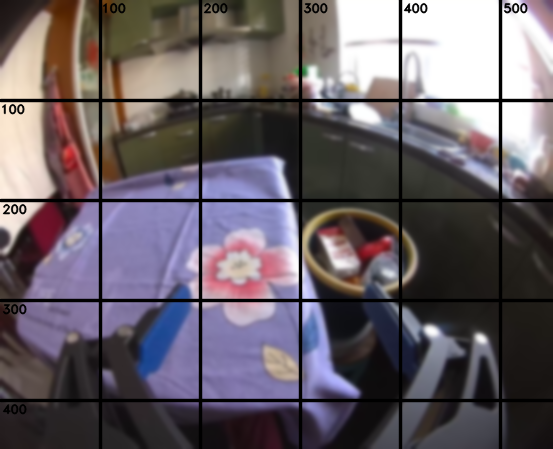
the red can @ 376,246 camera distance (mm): 377
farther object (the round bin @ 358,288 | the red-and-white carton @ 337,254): red-and-white carton
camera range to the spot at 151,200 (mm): 466
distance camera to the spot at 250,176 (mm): 509
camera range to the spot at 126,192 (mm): 516
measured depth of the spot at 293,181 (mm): 1429
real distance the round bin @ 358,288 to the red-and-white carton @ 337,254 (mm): 98
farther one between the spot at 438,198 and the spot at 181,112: spot at 181,112
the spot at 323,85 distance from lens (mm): 1088
